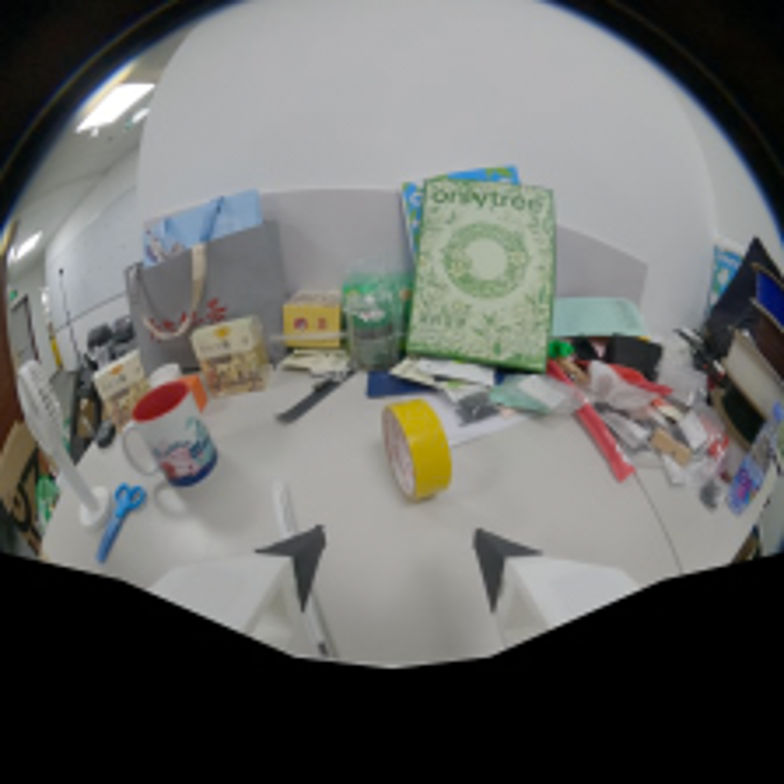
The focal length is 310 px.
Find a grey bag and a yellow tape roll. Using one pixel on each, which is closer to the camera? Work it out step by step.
Grey bag: at (239, 274), depth ~ 40.6 cm
Yellow tape roll: at (418, 446), depth ~ 22.2 cm
Comparison: 22.2 < 40.6
Closer to the camera: yellow tape roll
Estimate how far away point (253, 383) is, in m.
0.43
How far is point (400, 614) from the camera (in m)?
0.18
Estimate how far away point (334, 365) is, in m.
0.47
